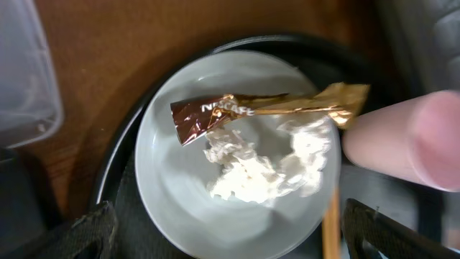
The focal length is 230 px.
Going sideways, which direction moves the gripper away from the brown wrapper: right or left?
Right
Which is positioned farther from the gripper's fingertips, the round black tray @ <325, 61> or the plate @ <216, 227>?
The round black tray
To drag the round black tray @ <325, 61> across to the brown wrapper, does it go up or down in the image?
Down
